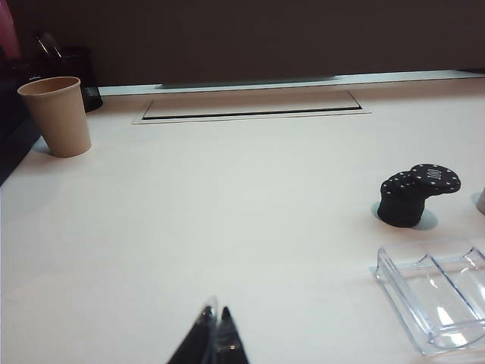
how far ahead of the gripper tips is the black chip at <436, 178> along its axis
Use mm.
Along the tool axis, the black chip at <436, 178> sits beyond the tool tip by 200 mm.

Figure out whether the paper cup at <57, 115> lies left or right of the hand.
In this image, the paper cup at <57, 115> sits on the gripper's left.

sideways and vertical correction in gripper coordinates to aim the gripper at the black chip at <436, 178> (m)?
To line the gripper up with the black chip at <436, 178> in its own frame, it should move 0.169 m to the right and 0.062 m down.

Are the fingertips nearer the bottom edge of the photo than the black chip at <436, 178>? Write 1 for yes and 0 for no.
1.

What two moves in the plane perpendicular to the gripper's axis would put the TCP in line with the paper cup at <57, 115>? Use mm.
The alignment correction needed for the paper cup at <57, 115> in the gripper's frame is 239 mm to the left and 59 mm down.

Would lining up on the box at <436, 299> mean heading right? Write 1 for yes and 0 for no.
1

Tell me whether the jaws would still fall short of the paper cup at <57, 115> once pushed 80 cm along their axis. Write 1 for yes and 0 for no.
0

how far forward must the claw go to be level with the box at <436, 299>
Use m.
Looking down the gripper's axis, the fingertips are behind the box at <436, 299> by 0.119 m.

